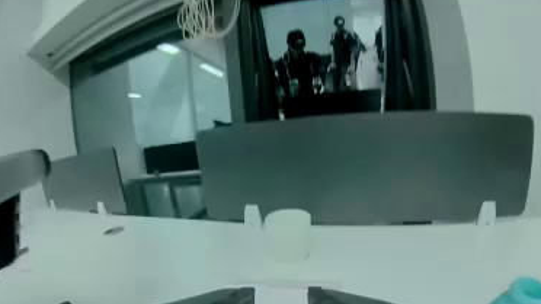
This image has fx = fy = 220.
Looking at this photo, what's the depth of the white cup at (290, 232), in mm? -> About 347 mm.
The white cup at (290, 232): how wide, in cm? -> About 7.7 cm.
